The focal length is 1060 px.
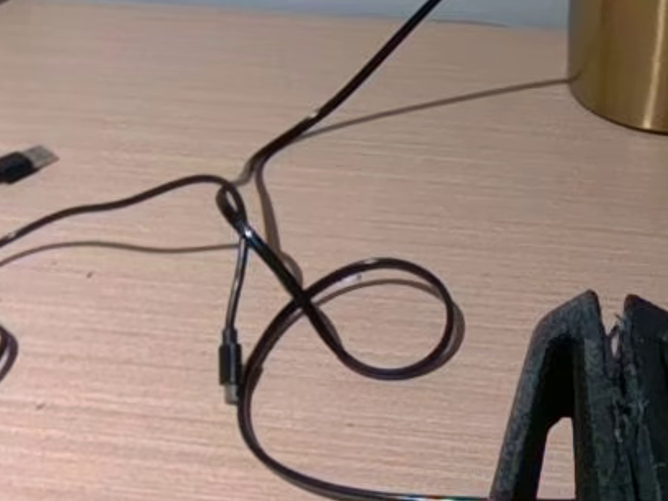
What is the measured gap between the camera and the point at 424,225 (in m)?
0.49

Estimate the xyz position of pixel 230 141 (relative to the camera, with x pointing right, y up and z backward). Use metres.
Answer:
(-0.050, 0.053, -0.561)

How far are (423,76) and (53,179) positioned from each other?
201mm

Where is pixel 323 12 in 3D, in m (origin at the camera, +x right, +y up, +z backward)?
(-0.004, 0.143, -0.676)

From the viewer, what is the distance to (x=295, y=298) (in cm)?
45.2

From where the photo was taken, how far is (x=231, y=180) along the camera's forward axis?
52.9 centimetres

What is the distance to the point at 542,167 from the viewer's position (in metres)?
0.52

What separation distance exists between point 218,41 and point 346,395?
12.06 inches

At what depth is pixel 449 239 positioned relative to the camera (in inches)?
18.88

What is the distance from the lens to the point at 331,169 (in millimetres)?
533

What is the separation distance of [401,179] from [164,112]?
142 millimetres

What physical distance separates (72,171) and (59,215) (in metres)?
0.04

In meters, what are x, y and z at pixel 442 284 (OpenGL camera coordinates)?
(0.046, -0.014, -0.448)

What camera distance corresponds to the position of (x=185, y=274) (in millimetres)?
476

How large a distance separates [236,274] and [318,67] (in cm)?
18.6

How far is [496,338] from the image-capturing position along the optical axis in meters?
0.42

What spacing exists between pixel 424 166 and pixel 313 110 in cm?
8.0

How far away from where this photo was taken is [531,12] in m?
0.64
